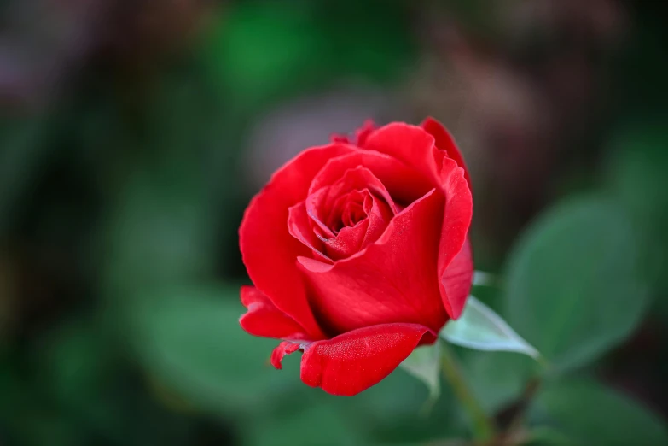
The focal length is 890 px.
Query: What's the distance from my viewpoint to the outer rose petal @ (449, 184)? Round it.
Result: The distance between the lens and the outer rose petal @ (449, 184) is 19 centimeters.
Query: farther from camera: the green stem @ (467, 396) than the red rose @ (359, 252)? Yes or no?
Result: yes
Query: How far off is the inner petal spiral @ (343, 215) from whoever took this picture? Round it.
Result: The depth of the inner petal spiral @ (343, 215) is 20 centimeters.
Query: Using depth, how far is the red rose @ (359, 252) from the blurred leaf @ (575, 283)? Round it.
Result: The distance from the red rose @ (359, 252) to the blurred leaf @ (575, 283) is 11 centimeters.
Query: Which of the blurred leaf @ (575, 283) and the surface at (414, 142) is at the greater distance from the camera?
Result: In terms of distance to the camera, between the blurred leaf @ (575, 283) and the surface at (414, 142) the larger belongs to the blurred leaf @ (575, 283).
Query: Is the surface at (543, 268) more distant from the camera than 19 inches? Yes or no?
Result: no
